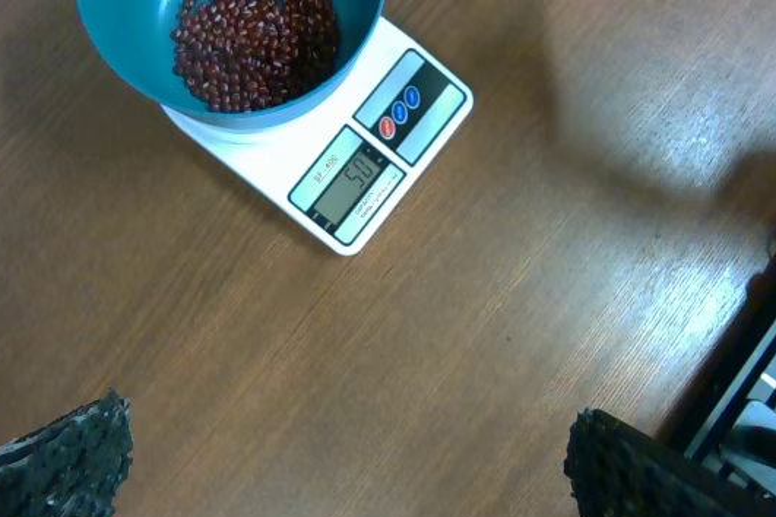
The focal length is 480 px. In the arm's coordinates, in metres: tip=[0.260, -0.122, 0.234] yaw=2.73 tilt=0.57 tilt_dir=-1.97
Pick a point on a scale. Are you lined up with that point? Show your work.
Scale: at (335, 165)
Spot straight below the gripper: (356, 350)
Offset right in the image ≈ -0.017 m
Offset up in the image ≈ 0.128 m
Image right, in the arm's axes = (cos(yaw), sin(yaw)) = (cos(2.73), sin(2.73)) = (-0.916, 0.400)
Image up, in the arm's axes = (-sin(yaw), cos(yaw)) = (-0.400, -0.916)
Move = offset right × image right + offset up × image up = -0.017 × (-0.916, 0.400) + 0.128 × (-0.400, -0.916) = (-0.036, -0.124) m
Goal = tip + move = (0.260, -0.122) + (-0.036, -0.124) = (0.224, -0.246) m
Length of the move = √((-0.036)² + (-0.124)²) = 0.129 m
Lined up (within 0.02 m)? 0.129 ≥ 0.02, so no
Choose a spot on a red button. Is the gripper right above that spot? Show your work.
Red button: at (388, 124)
Spot straight below the gripper: (356, 350)
Offset right in the image ≈ 0.020 m
Offset up in the image ≈ 0.158 m
Image right, in the arm's axes = (cos(yaw), sin(yaw)) = (cos(2.73), sin(2.73)) = (-0.916, 0.400)
Image up, in the arm's axes = (-sin(yaw), cos(yaw)) = (-0.400, -0.916)
Move = offset right × image right + offset up × image up = 0.020 × (-0.916, 0.400) + 0.158 × (-0.400, -0.916) = (-0.082, -0.137) m
Goal = tip + move = (0.260, -0.122) + (-0.082, -0.137) = (0.178, -0.259) m
Length of the move = √((-0.082)² + (-0.137)²) = 0.160 m
Lined up (within 0.02 m)? 0.160 ≥ 0.02, so no
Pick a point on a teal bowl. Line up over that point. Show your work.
Teal bowl: at (130, 27)
Spot straight below the gripper: (356, 350)
Offset right in the image ≈ -0.137 m
Offset up in the image ≈ 0.194 m
Image right, in the arm's axes = (cos(yaw), sin(yaw)) = (cos(2.73), sin(2.73)) = (-0.916, 0.400)
Image up, in the arm's axes = (-sin(yaw), cos(yaw)) = (-0.400, -0.916)
Move = offset right × image right + offset up × image up = -0.137 × (-0.916, 0.400) + 0.194 × (-0.400, -0.916) = (0.048, -0.233) m
Goal = tip + move = (0.260, -0.122) + (0.048, -0.233) = (0.308, -0.355) m
Length of the move = √(0.048² + (-0.233)²) = 0.238 m
Already lined up (within 0.02 m)? 0.238 ≥ 0.02, so no
